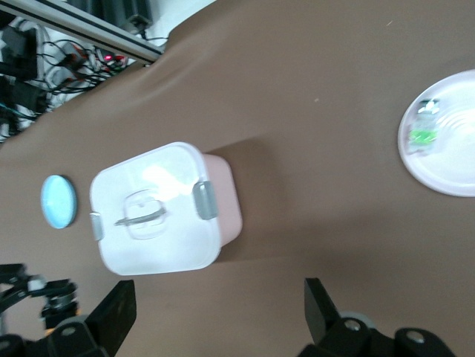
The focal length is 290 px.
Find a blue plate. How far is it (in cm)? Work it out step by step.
Pixel: (58, 193)
Endpoints: (59, 175), (59, 228)
Size in the image = 228 − 175 = 53 px
Physical size ≈ 18.2 cm
Depth = focal length × physical size ÷ size in the image = 290 × 18.2 ÷ 53 = 99.6 cm
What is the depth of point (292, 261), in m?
0.590
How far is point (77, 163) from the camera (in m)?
0.935
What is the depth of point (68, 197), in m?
0.949
